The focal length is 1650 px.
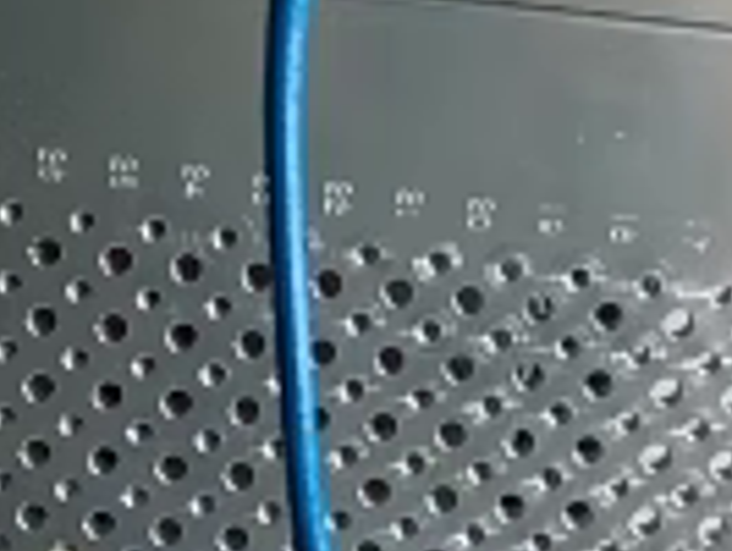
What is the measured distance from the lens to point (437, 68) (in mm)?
453

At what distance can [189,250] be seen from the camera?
466 millimetres

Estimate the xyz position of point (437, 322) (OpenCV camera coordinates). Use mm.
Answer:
(20, 13, 468)

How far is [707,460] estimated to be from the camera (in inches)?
18.66

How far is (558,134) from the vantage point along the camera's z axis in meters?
0.46

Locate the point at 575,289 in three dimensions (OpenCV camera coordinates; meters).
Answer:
(0.059, 0.004, 0.465)

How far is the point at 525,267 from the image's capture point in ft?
1.52

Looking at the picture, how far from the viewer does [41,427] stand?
1.570ft

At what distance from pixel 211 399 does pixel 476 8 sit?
5.19 inches

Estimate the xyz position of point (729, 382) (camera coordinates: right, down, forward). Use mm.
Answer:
(103, 30, 469)

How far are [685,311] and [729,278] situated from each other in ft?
0.05

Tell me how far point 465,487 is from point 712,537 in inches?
2.94

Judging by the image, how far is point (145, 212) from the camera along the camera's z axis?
464 millimetres

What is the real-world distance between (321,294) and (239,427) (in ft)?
0.15

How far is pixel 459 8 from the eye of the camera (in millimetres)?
450

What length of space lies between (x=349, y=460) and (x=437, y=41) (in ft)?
0.40

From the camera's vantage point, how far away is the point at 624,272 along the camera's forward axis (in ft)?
1.52
